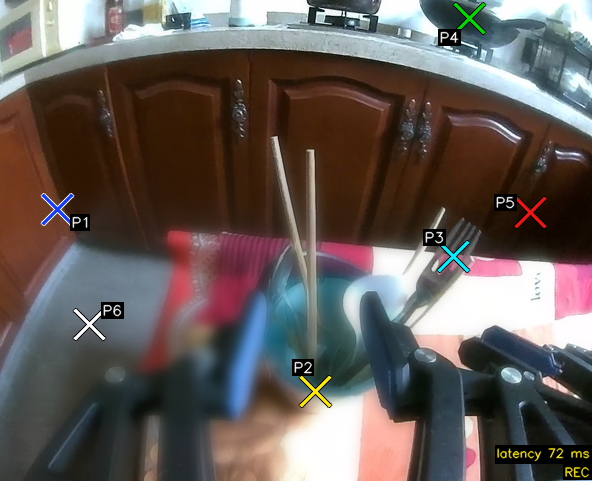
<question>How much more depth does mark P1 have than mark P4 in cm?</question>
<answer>33.7 centimeters</answer>
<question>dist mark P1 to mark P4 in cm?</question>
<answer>152.5 centimeters</answer>
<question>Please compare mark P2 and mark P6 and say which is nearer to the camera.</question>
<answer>mark P2</answer>
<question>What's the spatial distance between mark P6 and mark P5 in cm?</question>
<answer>153.7 centimeters</answer>
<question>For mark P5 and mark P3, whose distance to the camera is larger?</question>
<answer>mark P5</answer>
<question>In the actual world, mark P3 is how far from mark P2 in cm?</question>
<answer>13.4 centimeters</answer>
